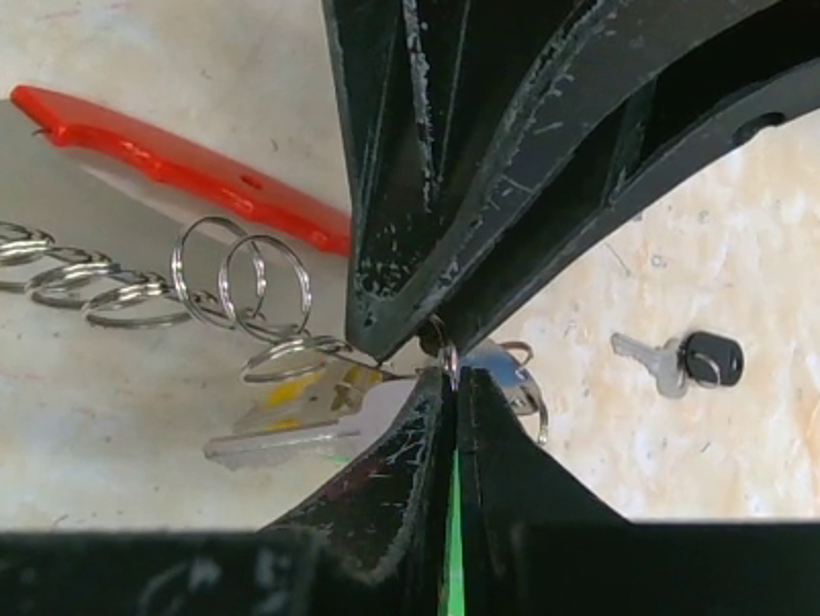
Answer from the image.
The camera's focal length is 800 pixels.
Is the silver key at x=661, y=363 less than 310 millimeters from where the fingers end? yes
